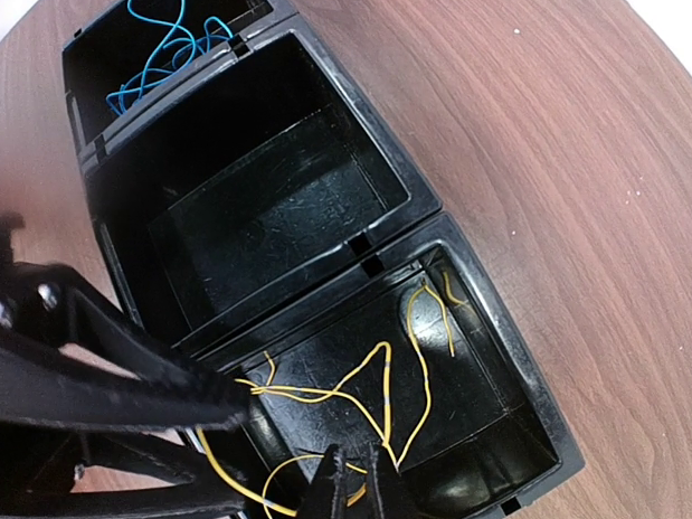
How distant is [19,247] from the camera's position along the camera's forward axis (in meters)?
0.263

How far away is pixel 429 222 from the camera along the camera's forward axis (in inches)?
5.42

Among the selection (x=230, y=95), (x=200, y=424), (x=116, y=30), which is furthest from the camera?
(x=116, y=30)

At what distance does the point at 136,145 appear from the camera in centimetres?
17.2

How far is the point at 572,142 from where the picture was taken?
0.688ft

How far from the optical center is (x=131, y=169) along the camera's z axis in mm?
185

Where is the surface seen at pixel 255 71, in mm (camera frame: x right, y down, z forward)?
(-46, -95, 171)

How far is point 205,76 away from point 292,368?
0.165 meters

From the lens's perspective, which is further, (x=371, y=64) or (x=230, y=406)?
(x=371, y=64)

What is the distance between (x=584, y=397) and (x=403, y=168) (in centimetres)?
17.8

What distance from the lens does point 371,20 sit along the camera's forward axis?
24.0 cm

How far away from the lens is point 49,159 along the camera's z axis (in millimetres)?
270

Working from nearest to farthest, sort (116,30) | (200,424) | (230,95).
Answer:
(200,424) → (230,95) → (116,30)

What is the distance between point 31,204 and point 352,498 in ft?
1.187

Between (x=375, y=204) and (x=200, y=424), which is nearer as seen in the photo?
(x=200, y=424)

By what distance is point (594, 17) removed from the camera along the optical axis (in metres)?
0.218

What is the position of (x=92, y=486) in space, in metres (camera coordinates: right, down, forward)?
(-0.209, 0.186, 0.225)

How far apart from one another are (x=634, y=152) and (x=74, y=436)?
33.4cm

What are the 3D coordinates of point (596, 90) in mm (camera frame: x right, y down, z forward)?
(179, -121, 211)

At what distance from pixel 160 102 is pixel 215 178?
77mm

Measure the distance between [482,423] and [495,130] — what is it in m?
0.178

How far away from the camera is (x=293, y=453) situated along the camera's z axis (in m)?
0.208

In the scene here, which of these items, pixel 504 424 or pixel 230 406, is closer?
pixel 230 406
